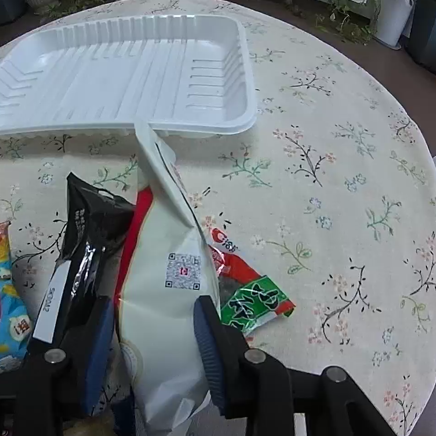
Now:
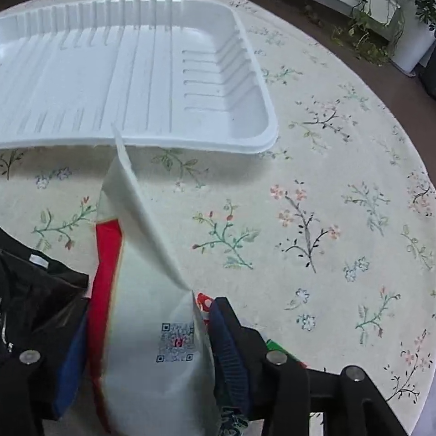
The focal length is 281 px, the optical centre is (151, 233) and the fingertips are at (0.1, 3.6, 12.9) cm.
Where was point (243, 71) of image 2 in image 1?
[238, 72]
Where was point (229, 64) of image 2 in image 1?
[230, 67]
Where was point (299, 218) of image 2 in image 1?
[300, 150]
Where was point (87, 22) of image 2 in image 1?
[115, 36]
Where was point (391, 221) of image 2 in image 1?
[379, 148]
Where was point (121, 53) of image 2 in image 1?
[141, 63]
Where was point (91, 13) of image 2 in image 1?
[118, 29]
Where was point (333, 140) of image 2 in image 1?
[317, 95]
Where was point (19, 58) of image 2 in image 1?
[58, 66]
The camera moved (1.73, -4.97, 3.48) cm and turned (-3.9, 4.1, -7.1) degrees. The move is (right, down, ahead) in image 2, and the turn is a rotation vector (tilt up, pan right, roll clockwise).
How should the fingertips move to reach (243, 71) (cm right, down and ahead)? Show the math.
Same point in image 1: (238, 72)
Lens distortion: too large to triangulate
Depth ≈ 15.7 cm
Right of the camera ≈ 6.2 cm
Down from the camera ≈ -10.9 cm
Offset = (right, down, depth) − fingertips = (6.2, -10.9, 15.7) − (0.1, 3.6, 12.9) = (6.1, -14.5, 2.8) cm
Between the fingers? no
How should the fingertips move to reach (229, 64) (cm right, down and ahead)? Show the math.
Same point in image 1: (230, 67)
Lens distortion: too large to triangulate
Depth ≈ 17.2 cm
Right of the camera ≈ 5.7 cm
Down from the camera ≈ -12.4 cm
Offset = (right, down, depth) − fingertips = (5.7, -12.4, 17.2) − (0.1, 3.6, 12.9) = (5.6, -16.0, 4.3) cm
Between the fingers? no
